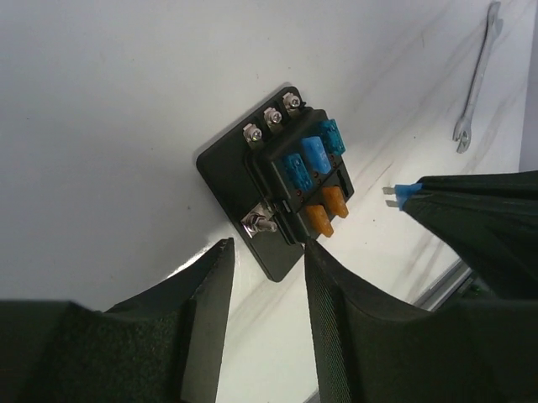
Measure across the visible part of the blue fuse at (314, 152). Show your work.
Actual size ~ 1.8 cm
Edges: (309, 138), (323, 173)
Apparent size = sqrt((323 - 309)**2 + (173 - 138)**2) = 38 px
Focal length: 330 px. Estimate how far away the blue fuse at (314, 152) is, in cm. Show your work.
Distance = focal length * actual size / apparent size = 330 * 1.8 / 38 = 15.6 cm
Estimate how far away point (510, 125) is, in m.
0.462
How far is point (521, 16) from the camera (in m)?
0.426
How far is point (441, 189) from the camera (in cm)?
15.4
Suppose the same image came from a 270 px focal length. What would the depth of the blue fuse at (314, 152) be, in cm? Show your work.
Distance = focal length * actual size / apparent size = 270 * 1.8 / 38 = 12.8 cm
